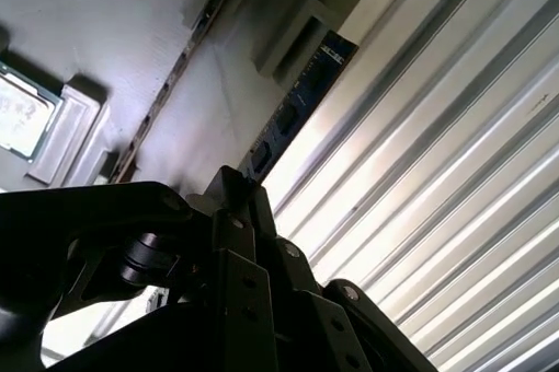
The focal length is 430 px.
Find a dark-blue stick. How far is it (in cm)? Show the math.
Location: (298, 102)
Opposite edges: (248, 175), (344, 38)
Apparent size = √((344 - 248)² + (175 - 38)²) = 167 px
Real size ≈ 5.2 cm
Distance from the camera = focal length × real size / apparent size = 430 × 5.2 / 167 = 13.4 cm
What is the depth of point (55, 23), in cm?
18.2
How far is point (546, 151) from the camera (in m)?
0.223
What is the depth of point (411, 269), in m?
0.261
